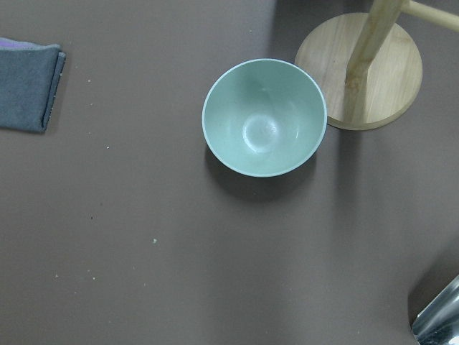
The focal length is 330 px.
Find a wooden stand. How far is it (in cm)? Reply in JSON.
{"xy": [362, 59], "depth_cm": 36.1}
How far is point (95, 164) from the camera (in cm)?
43.7
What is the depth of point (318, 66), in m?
0.41
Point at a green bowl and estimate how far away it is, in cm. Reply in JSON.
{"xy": [265, 109], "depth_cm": 40.8}
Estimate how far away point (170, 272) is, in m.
0.40
